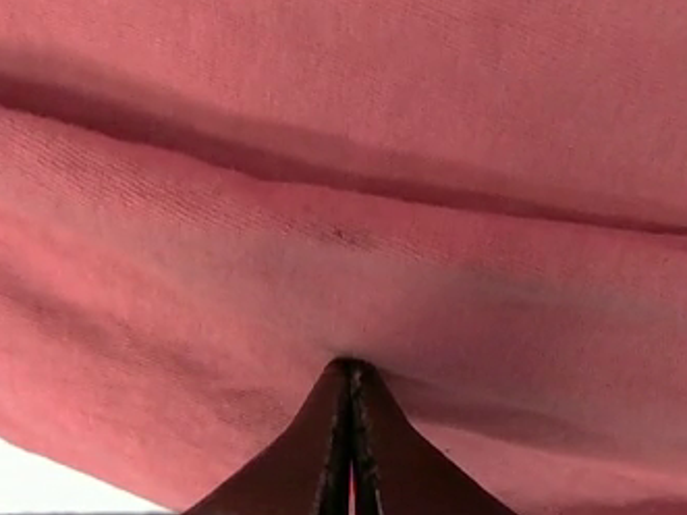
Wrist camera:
Operator: Checking: how far is the spot at pixel 548,472 from my camera right now (cm)? Leave out the unit.
Robot: 14.7
Operator: Hey, which is nearer the camera, the spot at pixel 301,366 or the spot at pixel 368,154?
Robot: spot at pixel 368,154
Operator: Is distance camera to the spot at pixel 179,59 smaller than 9 cm? Reply YES or NO.
Robot: NO
Operator: I need the actual distance from the spot at pixel 301,366 to the spot at pixel 548,472, not the on-screen one. (Unit: cm) Leave out the unit.
Robot: 4.9
